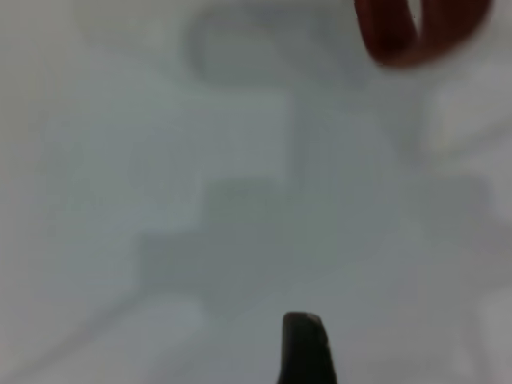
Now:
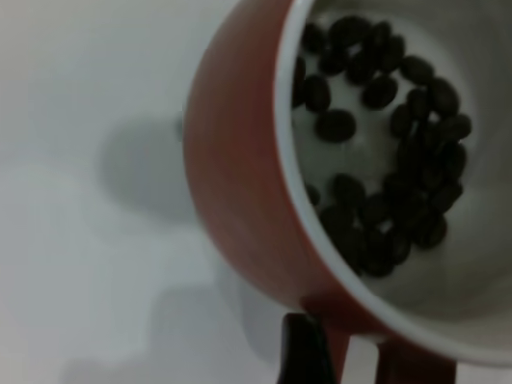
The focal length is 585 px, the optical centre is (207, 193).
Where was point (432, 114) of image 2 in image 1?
out of view
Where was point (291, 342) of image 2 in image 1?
on the gripper
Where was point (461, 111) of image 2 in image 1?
out of view
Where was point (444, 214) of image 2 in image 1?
out of view
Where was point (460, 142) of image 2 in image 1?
out of view
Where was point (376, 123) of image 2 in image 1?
out of view
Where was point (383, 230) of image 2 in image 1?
out of view
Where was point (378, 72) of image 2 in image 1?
out of view
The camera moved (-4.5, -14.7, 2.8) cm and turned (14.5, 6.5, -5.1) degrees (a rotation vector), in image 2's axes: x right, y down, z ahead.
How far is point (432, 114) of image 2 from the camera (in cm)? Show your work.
In image 1: out of view, so can't triangulate
Depth ≈ 17.7 cm
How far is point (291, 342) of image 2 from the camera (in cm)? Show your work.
In image 1: it moves with the camera, so can't triangulate
Depth ≈ 11.1 cm
